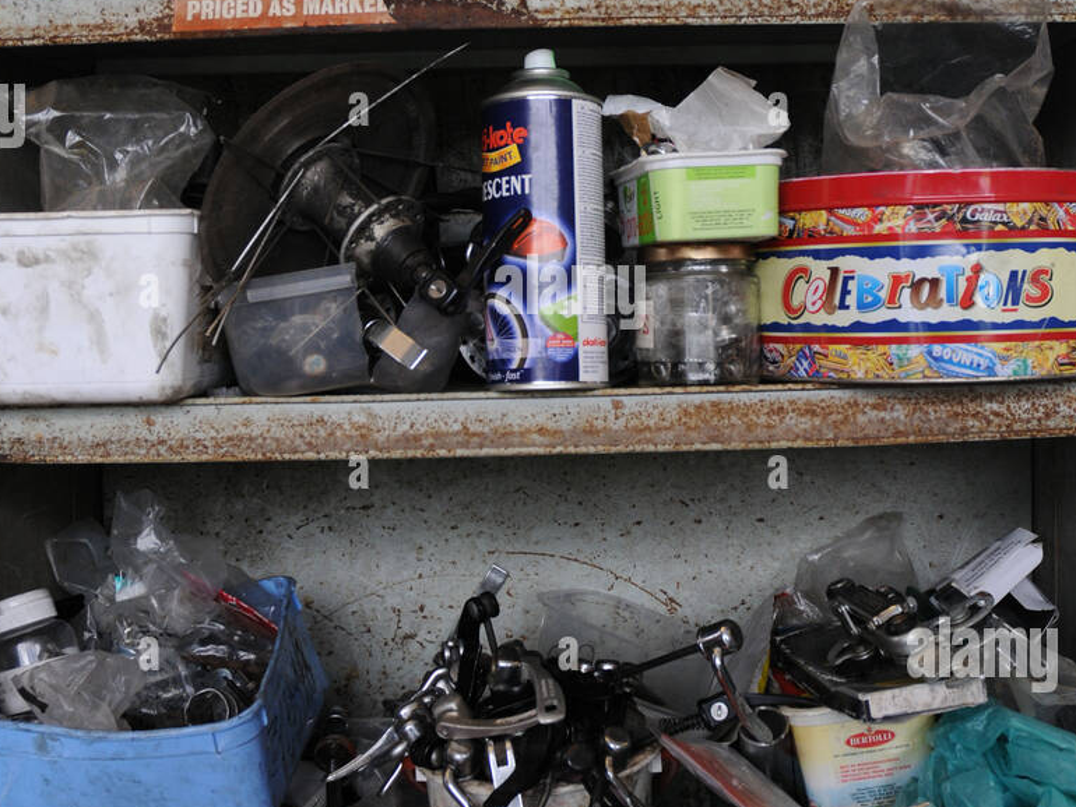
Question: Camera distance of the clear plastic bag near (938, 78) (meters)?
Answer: 0.815 m.

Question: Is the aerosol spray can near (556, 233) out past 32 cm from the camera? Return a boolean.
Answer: True

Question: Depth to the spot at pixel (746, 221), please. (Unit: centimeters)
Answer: 74.7 cm.

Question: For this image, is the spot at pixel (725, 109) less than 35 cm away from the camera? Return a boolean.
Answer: False

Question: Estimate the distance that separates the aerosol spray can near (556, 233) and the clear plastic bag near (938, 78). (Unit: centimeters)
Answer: 26.1 cm.

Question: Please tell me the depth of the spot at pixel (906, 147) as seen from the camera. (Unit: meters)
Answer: 0.763 m.

